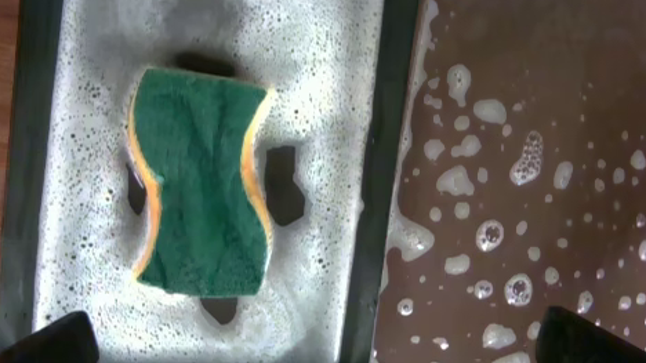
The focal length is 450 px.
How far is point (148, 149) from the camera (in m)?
0.221
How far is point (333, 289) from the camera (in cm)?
27.8
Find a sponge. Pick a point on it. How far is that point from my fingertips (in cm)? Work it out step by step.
Where the fingertips would meet: at (316, 335), depth ≈ 9.5 cm
Sponge: at (198, 112), depth ≈ 22.5 cm
Forward = object depth - fingertip depth = 22.5 - 9.5 = 13.0 cm
Right of the fingertips ≈ -6.1 cm
Down from the fingertips ≈ -6.6 cm
Total distance = sqrt(forward^2 + right^2 + down^2) = sqrt(13.0^2 + (-6.1)^2 + (-6.6)^2) = 15.8 cm
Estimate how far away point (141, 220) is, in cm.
24.6
